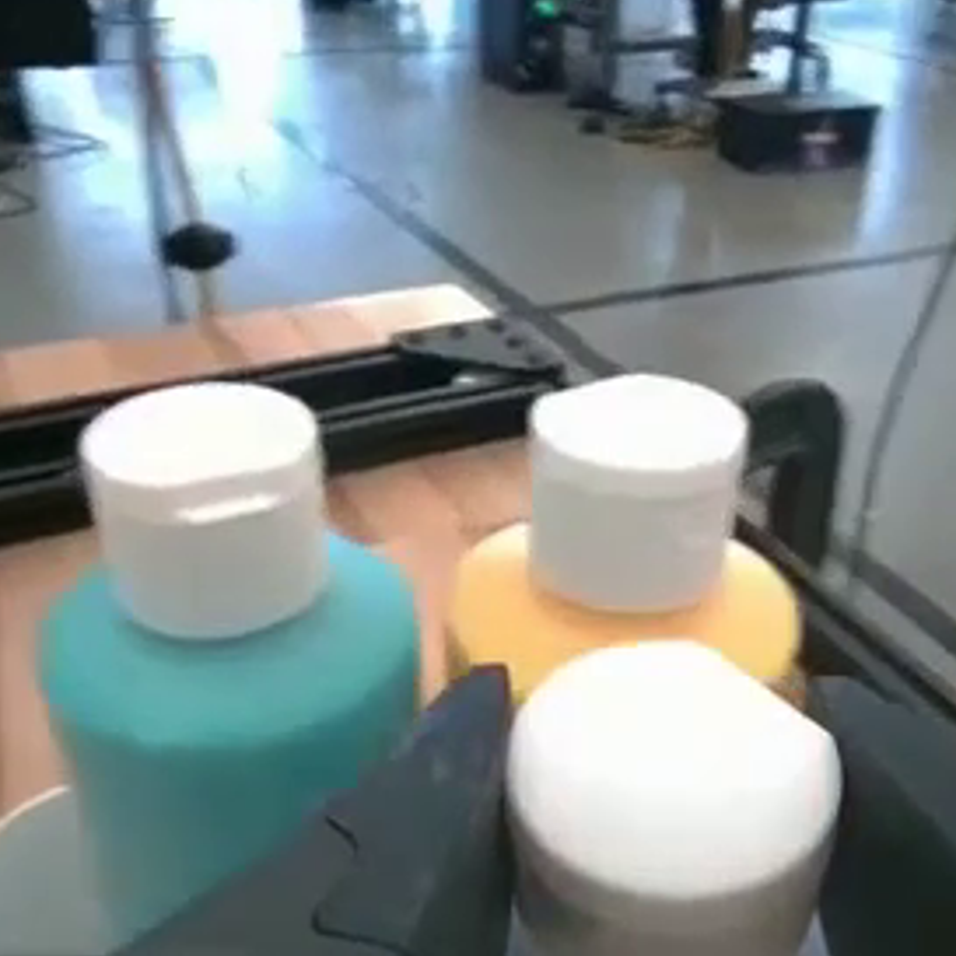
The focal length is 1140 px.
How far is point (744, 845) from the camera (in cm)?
8.6
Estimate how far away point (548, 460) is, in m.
0.142
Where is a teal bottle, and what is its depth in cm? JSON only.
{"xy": [225, 642], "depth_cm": 14.0}
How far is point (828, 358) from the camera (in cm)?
273.9
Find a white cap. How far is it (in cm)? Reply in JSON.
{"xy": [204, 467], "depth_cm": 13.2}
